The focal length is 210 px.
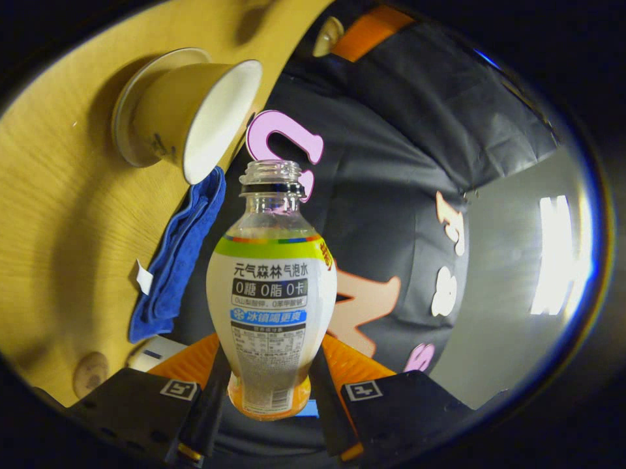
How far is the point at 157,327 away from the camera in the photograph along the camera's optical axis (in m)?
0.261

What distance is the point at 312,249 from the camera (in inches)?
3.09

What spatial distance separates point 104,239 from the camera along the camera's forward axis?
0.330 ft

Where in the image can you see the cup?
[197, 118]

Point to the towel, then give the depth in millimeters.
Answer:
(177,261), 276 millimeters

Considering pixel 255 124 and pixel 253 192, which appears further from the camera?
pixel 255 124

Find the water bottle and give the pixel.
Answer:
(270,306)

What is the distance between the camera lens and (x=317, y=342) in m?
0.084

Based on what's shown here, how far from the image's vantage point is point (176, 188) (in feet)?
0.755

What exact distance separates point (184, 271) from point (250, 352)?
13.28 inches

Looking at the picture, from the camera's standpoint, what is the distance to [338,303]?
0.586 m

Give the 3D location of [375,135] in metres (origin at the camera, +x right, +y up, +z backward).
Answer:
(0.302, 0.500, -0.823)

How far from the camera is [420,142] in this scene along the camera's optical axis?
0.945 metres

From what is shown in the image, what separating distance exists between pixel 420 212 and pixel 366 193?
306 mm

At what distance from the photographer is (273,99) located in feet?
2.202

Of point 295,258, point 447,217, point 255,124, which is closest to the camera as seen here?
point 295,258

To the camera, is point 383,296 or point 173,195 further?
point 383,296

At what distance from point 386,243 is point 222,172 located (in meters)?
0.587

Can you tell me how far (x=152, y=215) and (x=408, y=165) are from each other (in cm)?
101.1

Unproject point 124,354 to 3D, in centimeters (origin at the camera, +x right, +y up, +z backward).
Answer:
(-27.1, -21.2, -16.3)

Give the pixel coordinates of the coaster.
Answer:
(89, 372)
